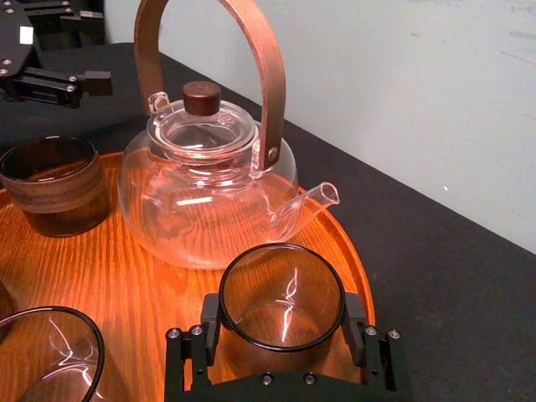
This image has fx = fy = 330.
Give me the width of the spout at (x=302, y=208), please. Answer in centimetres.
2.0 centimetres

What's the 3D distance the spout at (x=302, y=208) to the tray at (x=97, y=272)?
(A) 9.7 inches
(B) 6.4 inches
B

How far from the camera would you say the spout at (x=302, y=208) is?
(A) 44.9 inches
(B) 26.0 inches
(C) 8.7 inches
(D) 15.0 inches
C

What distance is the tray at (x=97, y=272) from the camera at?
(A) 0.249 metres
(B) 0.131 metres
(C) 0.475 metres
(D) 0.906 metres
A

